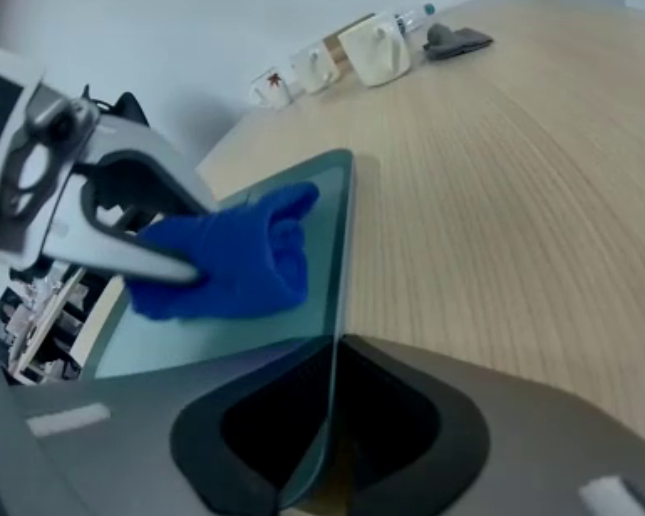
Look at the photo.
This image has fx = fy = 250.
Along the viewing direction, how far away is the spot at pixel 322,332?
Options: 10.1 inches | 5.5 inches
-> 5.5 inches
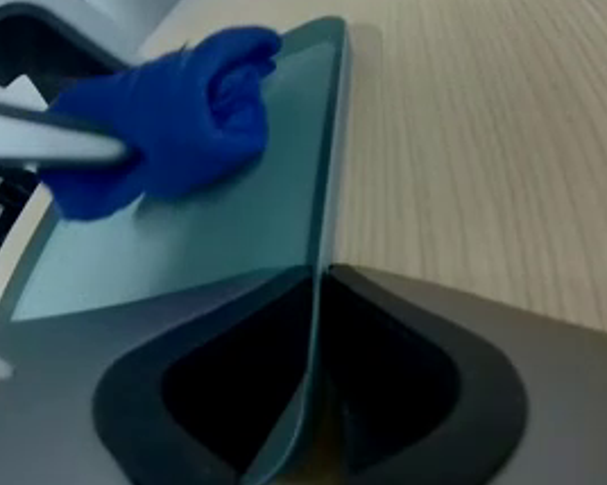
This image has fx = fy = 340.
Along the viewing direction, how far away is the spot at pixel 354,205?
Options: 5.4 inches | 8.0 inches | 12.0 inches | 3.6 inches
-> 5.4 inches
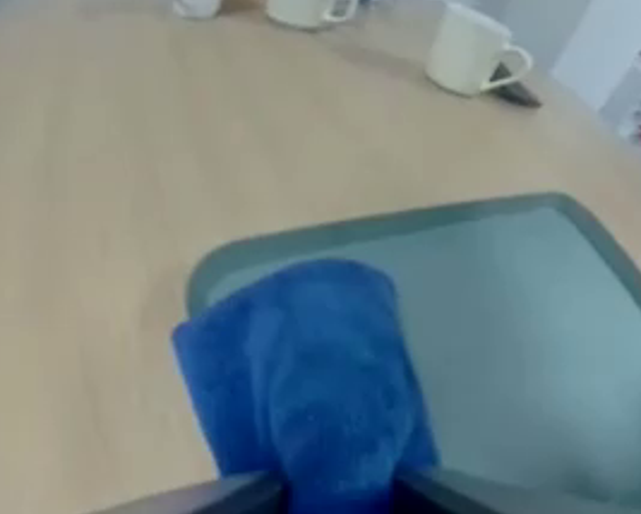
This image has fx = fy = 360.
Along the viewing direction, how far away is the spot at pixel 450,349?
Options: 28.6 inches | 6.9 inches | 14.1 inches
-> 6.9 inches
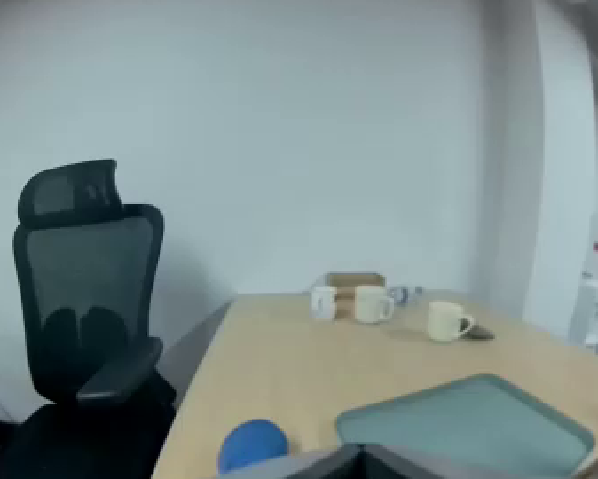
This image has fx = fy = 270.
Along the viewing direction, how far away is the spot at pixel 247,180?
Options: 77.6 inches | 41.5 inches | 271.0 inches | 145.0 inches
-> 41.5 inches
